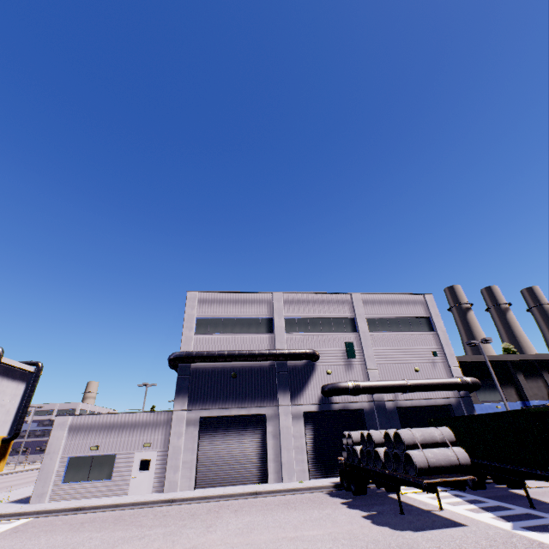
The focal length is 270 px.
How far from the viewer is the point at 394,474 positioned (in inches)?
478

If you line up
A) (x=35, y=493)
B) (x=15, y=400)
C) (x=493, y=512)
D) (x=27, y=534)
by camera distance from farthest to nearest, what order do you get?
(x=15, y=400)
(x=35, y=493)
(x=27, y=534)
(x=493, y=512)

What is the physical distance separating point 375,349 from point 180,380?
17.1 meters

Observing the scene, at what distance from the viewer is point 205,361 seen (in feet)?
72.2

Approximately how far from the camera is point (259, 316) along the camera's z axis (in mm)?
25453

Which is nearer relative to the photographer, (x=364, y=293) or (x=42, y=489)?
(x=42, y=489)

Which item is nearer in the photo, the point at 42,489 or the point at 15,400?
the point at 42,489

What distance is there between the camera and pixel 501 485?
15.9 meters

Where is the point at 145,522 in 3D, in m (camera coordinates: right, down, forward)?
(-6.04, 11.61, 12.84)

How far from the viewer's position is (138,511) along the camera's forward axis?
1497 cm

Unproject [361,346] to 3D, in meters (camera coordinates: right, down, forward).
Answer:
(7.98, 6.64, 25.16)

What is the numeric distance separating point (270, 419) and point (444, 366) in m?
16.7

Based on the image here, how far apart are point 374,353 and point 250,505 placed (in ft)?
50.9

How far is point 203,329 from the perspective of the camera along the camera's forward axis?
24.3 meters

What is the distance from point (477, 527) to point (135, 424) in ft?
66.7

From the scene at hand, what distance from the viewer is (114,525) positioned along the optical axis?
1273 cm

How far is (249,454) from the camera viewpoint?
66.5ft

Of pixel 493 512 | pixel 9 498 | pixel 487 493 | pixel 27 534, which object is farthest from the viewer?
pixel 9 498

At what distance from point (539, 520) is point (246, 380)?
17297mm

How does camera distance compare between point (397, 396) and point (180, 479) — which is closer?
point (180, 479)

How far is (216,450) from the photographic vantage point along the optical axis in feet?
66.0

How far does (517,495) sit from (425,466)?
7986mm

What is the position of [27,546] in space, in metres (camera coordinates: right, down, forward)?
(-9.54, 10.53, 10.62)
